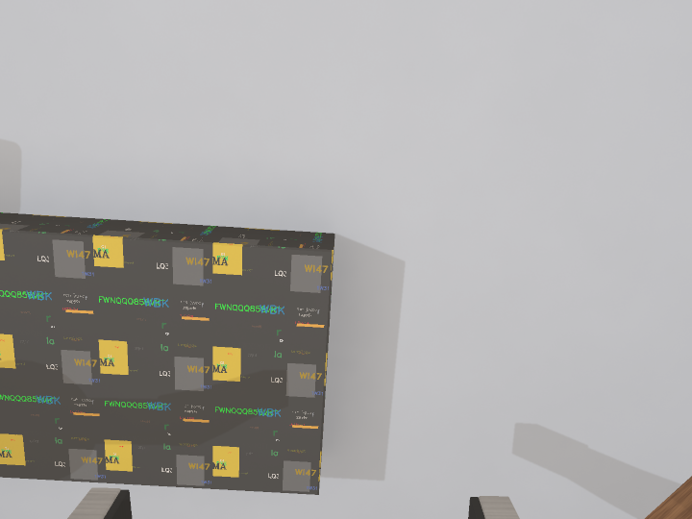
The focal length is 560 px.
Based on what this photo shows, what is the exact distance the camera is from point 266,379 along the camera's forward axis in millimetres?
259

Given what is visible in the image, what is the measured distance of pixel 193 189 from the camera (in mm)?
270

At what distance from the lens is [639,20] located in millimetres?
250

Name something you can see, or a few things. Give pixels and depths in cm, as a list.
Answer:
- box (162, 353): 25.6 cm

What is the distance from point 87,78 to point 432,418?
241mm

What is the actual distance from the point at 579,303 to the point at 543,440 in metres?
0.080

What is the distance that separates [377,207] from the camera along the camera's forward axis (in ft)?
0.894

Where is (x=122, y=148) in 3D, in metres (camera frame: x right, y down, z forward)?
(-0.106, -0.053, 0.265)

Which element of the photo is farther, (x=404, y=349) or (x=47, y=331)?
(x=404, y=349)

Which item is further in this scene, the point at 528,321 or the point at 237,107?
the point at 528,321

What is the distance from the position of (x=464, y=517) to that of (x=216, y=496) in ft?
0.464

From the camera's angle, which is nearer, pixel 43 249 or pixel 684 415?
pixel 43 249

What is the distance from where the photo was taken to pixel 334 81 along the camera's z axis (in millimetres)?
257

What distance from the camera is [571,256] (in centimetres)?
27.9

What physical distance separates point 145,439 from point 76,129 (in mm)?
150

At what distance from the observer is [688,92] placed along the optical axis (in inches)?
10.16

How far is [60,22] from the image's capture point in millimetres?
251

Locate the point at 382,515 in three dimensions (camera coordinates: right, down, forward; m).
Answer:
(0.021, 0.146, 0.320)
